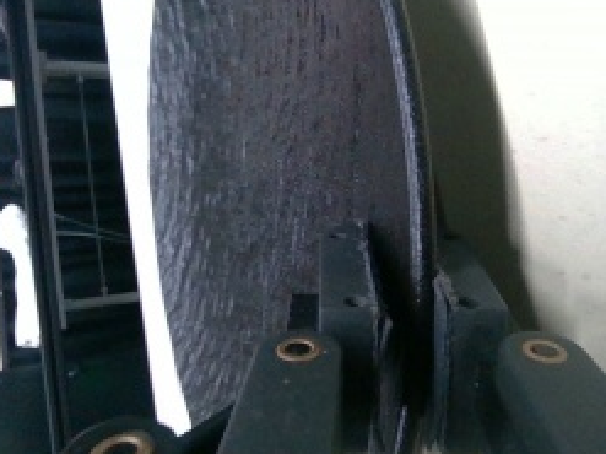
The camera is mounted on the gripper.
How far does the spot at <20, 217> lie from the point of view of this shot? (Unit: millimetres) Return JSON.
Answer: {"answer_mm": 1194}
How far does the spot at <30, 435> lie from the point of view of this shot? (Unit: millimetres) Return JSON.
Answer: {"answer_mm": 1404}
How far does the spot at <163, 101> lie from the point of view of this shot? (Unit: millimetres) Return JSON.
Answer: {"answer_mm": 240}
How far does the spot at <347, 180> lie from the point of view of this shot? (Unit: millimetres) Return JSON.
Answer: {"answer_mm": 123}
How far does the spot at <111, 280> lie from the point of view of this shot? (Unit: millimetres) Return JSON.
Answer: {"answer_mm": 1783}
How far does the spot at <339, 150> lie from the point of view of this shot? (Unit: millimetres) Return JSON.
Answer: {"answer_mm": 126}
